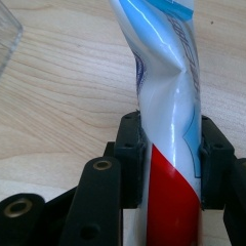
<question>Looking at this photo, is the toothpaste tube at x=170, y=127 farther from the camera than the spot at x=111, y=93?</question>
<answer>no</answer>
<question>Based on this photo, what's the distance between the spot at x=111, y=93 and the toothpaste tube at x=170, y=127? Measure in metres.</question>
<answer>approximately 0.079 m</answer>
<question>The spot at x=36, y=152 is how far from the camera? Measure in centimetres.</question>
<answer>approximately 15.1 cm</answer>
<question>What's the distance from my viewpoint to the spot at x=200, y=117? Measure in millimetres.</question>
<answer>approximately 82 mm</answer>
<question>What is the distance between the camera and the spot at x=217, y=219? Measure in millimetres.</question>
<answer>approximately 118 mm</answer>
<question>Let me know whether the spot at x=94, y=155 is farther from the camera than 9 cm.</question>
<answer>yes</answer>
